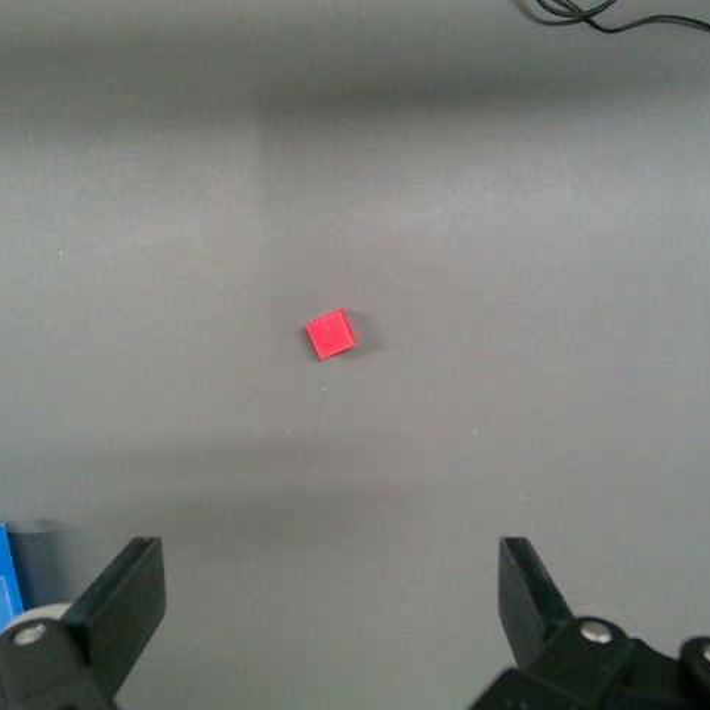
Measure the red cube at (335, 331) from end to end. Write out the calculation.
Real size ~ 4.1 cm
Endpoints: (313, 341), (351, 326)
Apparent size = sqrt((351 - 313)**2 + (341 - 326)**2) = 41 px
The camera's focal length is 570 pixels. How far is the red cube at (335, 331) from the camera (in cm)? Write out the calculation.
Distance from the camera = focal length * real size / apparent size = 570 * 4.1 / 41 = 57.0 cm
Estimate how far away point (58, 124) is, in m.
0.56
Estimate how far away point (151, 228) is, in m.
0.57
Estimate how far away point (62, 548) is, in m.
0.62
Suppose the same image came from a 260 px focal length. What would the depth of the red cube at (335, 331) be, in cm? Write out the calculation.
Distance from the camera = focal length * real size / apparent size = 260 * 4.1 / 41 = 26.0 cm
